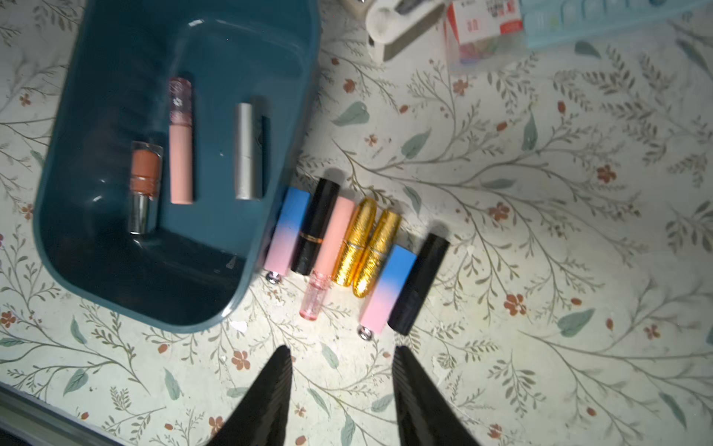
the pink lipstick tube @ <179, 86> left or right of hand: left
distance from camera to the pink lipstick tube @ <179, 86> (centimetres): 22.0
wrist cam up-down from the gripper's centerline to the pink lipstick tube @ <179, 86> (centimetres): up 8.7
